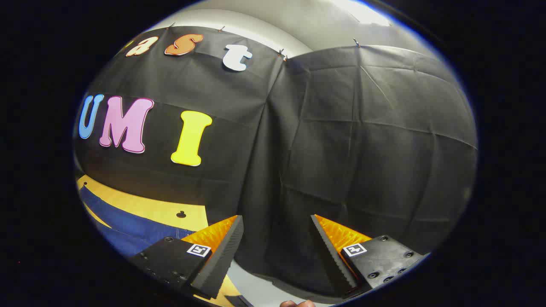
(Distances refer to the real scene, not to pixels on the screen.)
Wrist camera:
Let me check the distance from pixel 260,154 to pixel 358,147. 60 cm.
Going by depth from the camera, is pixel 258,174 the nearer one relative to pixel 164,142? No.
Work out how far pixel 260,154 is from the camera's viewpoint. 90 cm.
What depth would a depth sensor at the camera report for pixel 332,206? 64 cm.
